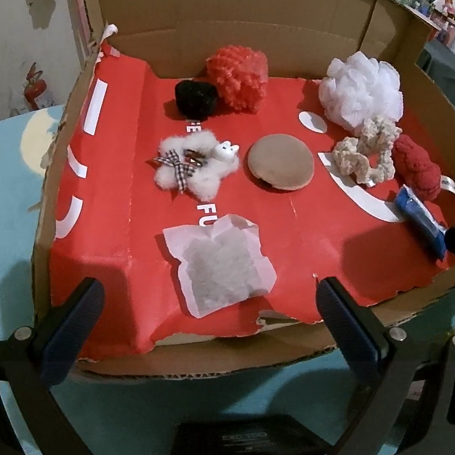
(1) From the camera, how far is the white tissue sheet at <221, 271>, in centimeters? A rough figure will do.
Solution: 15
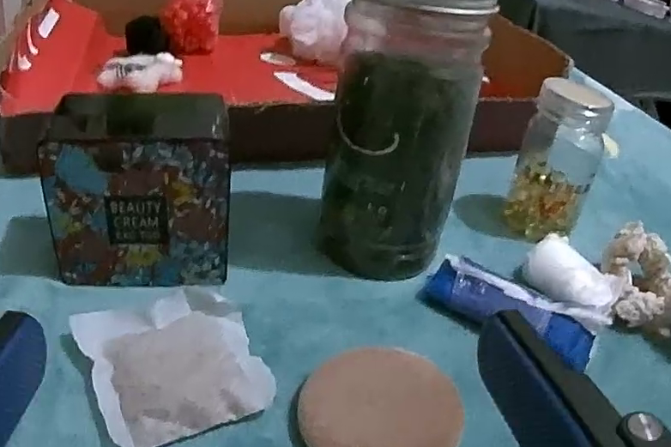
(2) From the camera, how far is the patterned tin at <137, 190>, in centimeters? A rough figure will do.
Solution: 18
